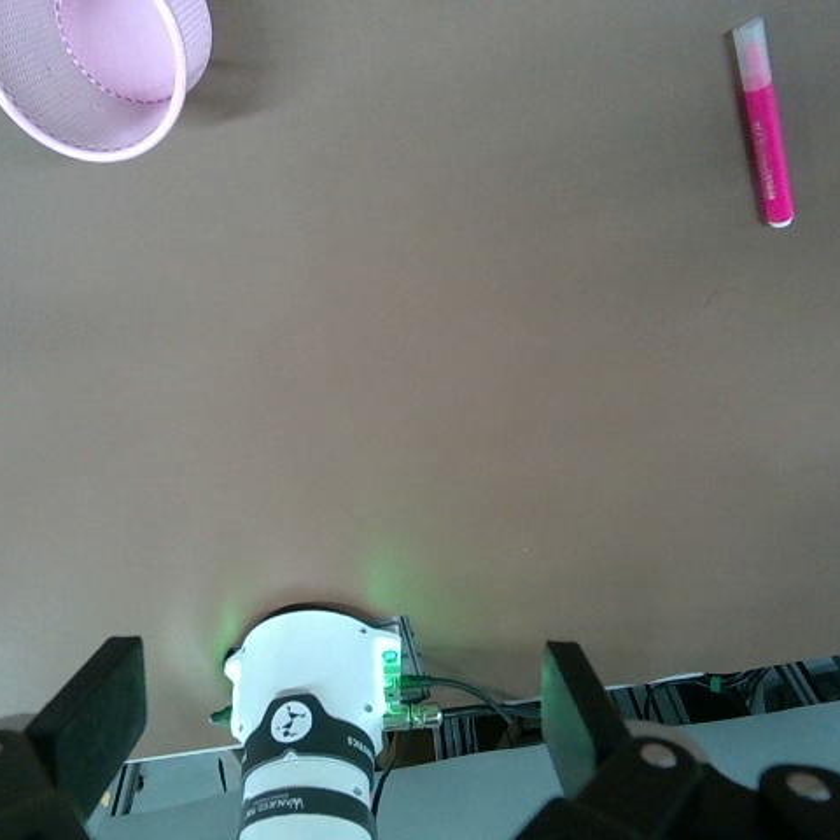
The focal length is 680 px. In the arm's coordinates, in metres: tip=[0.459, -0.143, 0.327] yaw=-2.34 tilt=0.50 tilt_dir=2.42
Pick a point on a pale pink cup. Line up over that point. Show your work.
Pale pink cup: at (93, 81)
Going straight down, the gripper lands at: (353, 239)
Offset right in the image ~ -0.141 m
Offset up in the image ~ 0.098 m
Image right, in the arm's axes = (cos(yaw), sin(yaw)) = (cos(-2.34), sin(-2.34)) = (-0.696, -0.718)
Image up, in the arm's axes = (-sin(yaw), cos(yaw)) = (0.718, -0.696)
Move = offset right * image right + offset up * image up = -0.141 * (-0.696, -0.718) + 0.098 * (0.718, -0.696) = (0.168, 0.033) m
Target = tip + move = (0.459, -0.143) + (0.168, 0.033) = (0.627, -0.110) m
Distance to move = sqrt(0.168**2 + 0.033**2) = 0.171 m
Lined up before the move (within 0.02 m)? 0.171 >= 0.02, so no
